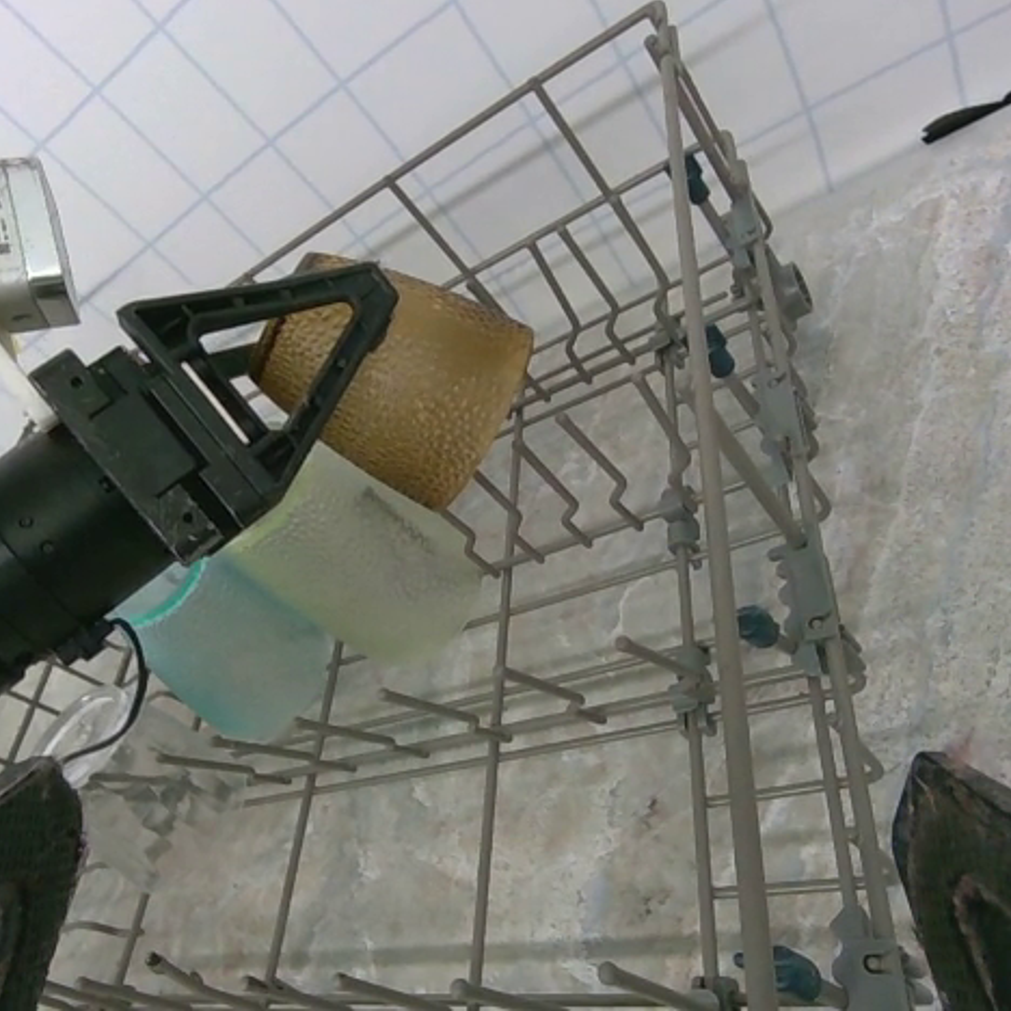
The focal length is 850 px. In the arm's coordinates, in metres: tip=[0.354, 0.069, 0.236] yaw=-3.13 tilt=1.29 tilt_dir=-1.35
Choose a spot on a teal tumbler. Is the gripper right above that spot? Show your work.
Teal tumbler: at (210, 634)
Where the gripper would land: (724, 942)
Gap right in the picture ≈ -0.231 m
Gap up in the picture ≈ 0.177 m
Picture right, in the arm's axes = (cos(yaw), sin(yaw)) = (cos(-3.13), sin(-3.13)) = (-1.000, -0.012)
Picture up, in the arm's axes = (-sin(yaw), cos(yaw)) = (0.012, -1.000)
Move = gap right · picture right + gap up · picture up = -0.231 · (-1.000, -0.012) + 0.177 · (0.012, -1.000) = (0.233, -0.174) m
Goal = tip + move = (0.354, 0.069) + (0.233, -0.174) = (0.587, -0.105) m
Distance to move = √(0.233² + (-0.174)²) = 0.291 m
Lined up (within 0.02 m)? 0.291 ≥ 0.02, so no
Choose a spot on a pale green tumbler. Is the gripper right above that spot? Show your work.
Pale green tumbler: at (361, 560)
Where the gripper would land: (724, 942)
Gap right in the picture ≈ -0.144 m
Gap up in the picture ≈ 0.180 m
Picture right, in the arm's axes = (cos(yaw), sin(yaw)) = (cos(-3.13), sin(-3.13)) = (-1.000, -0.012)
Picture up, in the arm's axes = (-sin(yaw), cos(yaw)) = (0.012, -1.000)
Move = gap right · picture right + gap up · picture up = -0.144 · (-1.000, -0.012) + 0.180 · (0.012, -1.000) = (0.146, -0.178) m
Goal = tip + move = (0.354, 0.069) + (0.146, -0.178) = (0.500, -0.109) m
Distance to move = √(0.146² + (-0.178)²) = 0.230 m
Lined up (within 0.02 m)? 0.230 ≥ 0.02, so no
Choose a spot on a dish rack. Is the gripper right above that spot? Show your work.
Dish rack: at (696, 364)
Where the gripper would land: (724, 942)
Gap right in the picture ≈ 0.020 m, ignoring height (the point only appears left of the landing spot because of the viewpoint)
Gap up in the picture ≈ 0.129 m
Picture right, in the arm's axes = (cos(yaw), sin(yaw)) = (cos(-3.13), sin(-3.13)) = (-1.000, -0.012)
Picture up, in the arm's axes = (-sin(yaw), cos(yaw)) = (0.012, -1.000)
Move = gap right · picture right + gap up · picture up = 0.020 · (-1.000, -0.012) + 0.129 · (0.012, -1.000) = (-0.018, -0.129) m
Goal = tip + move = (0.354, 0.069) + (-0.018, -0.129) = (0.336, -0.060) m
Distance to move = √((-0.018)² + (-0.129)²) = 0.130 m
Lined up (within 0.02 m)? 0.130 ≥ 0.02, so no
